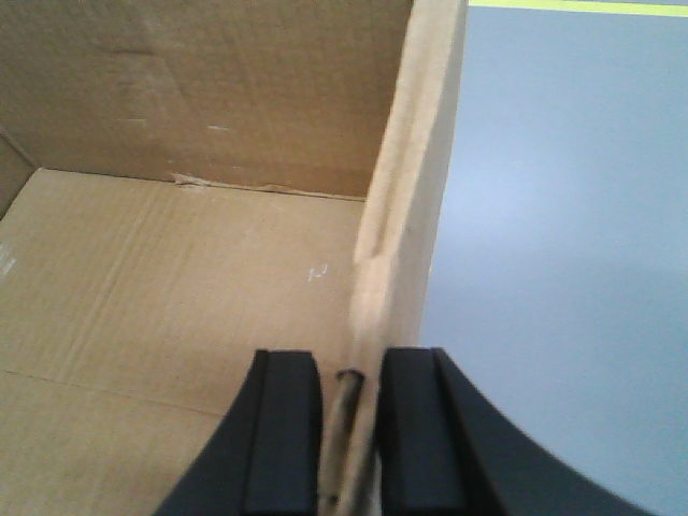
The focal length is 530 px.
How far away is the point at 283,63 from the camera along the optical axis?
26.3 cm

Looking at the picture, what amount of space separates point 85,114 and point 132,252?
3.58 inches

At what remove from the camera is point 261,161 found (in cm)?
33.8

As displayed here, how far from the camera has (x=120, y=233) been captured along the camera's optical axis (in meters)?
0.363

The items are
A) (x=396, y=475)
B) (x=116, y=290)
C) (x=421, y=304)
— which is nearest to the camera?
(x=396, y=475)

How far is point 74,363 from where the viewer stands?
1.040 ft

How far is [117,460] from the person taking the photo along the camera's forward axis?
0.287 meters

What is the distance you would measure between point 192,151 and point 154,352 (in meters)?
0.128

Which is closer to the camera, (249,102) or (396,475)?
(396,475)

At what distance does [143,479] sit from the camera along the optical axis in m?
0.279

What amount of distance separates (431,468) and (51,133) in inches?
14.33

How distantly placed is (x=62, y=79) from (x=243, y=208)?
12.9 centimetres

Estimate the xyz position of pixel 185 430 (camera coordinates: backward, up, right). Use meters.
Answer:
(-0.291, -0.103, -0.086)

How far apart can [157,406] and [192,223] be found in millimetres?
121

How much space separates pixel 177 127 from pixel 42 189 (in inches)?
5.44

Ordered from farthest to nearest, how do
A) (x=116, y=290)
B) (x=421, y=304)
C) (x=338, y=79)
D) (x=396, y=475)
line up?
1. (x=116, y=290)
2. (x=338, y=79)
3. (x=421, y=304)
4. (x=396, y=475)

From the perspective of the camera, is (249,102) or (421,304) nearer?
(421,304)

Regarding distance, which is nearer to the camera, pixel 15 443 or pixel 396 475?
pixel 396 475

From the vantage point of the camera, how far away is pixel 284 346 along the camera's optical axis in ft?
1.014

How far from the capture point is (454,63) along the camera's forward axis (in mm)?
134

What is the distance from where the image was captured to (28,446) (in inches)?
11.62

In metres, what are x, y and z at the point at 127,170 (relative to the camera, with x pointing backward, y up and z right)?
(-0.380, 0.050, -0.153)

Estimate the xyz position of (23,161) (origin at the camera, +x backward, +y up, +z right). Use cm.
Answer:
(-39.2, 5.8, -23.3)
